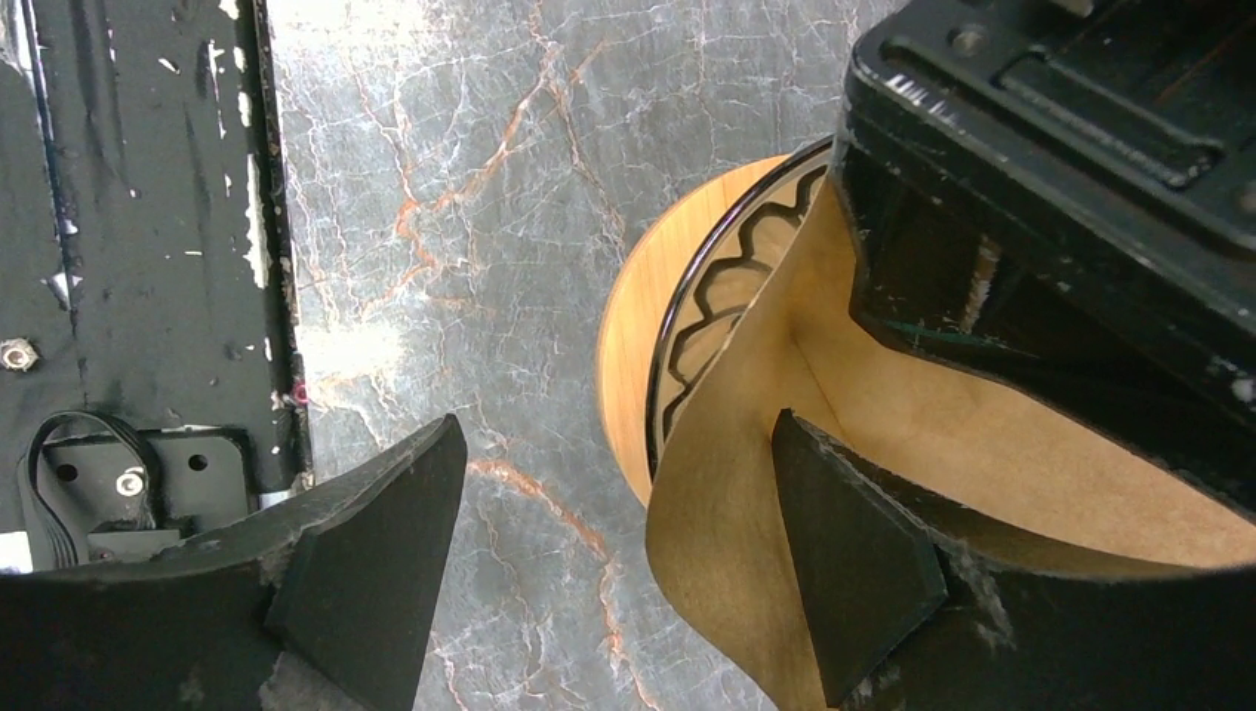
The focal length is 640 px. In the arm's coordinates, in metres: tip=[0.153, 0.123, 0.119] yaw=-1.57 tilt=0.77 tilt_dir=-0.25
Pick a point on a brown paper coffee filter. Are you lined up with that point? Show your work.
Brown paper coffee filter: pixel (948, 428)
Going straight down, the gripper lands at: (554, 359)
Offset right in the picture ≈ 0.072 m
Offset up in the picture ≈ 0.001 m
Picture right, in the arm's axes = (cos(yaw), sin(yaw)) = (cos(-1.57), sin(-1.57)) = (0.001, -1.000)
Picture up, in the arm's axes = (-sin(yaw), cos(yaw)) = (1.000, 0.001)
Move = offset right × picture right + offset up × picture up = 0.072 × (0.001, -1.000) + 0.001 × (1.000, 0.001) = (0.001, -0.072) m
New position = tip + move = (0.153, 0.123) + (0.001, -0.072) = (0.154, 0.051) m
Length of the move = √(0.001² + (-0.072)²) = 0.072 m
Lined up (within 0.02 m)? 0.072 ≥ 0.02, so no
